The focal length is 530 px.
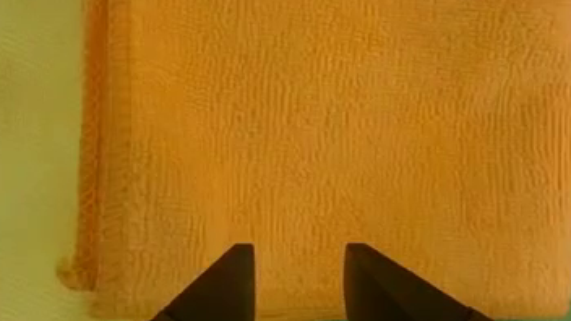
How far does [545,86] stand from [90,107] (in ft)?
0.43

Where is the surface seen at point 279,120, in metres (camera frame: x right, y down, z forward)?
(-0.002, -0.011, 0.149)

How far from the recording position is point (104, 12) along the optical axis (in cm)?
13.7

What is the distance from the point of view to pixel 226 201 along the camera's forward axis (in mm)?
145

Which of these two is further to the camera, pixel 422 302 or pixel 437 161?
pixel 437 161

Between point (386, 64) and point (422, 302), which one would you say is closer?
point (422, 302)

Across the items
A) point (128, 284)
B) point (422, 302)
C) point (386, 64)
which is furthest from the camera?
point (386, 64)

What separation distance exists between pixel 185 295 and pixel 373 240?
0.09m

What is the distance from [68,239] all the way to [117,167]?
0.104 ft

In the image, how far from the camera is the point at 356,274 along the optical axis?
9.7cm

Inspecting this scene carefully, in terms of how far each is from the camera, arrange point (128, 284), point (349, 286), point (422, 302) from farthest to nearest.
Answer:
point (128, 284)
point (349, 286)
point (422, 302)

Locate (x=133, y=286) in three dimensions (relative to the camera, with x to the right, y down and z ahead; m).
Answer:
(-0.039, 0.033, 0.134)

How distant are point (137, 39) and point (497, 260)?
12.0 cm

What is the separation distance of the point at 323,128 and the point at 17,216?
9.1 cm

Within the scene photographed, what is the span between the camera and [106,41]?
0.14m

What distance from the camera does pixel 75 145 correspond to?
153 mm

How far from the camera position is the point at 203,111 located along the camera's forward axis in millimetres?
144

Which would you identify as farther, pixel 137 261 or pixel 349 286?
pixel 137 261

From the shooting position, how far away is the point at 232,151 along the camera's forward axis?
0.479 feet

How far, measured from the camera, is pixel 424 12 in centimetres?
15.7

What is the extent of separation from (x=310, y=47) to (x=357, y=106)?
0.070ft

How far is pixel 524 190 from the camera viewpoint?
16.1cm

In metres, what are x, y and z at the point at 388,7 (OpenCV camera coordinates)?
(0.029, -0.044, 0.155)
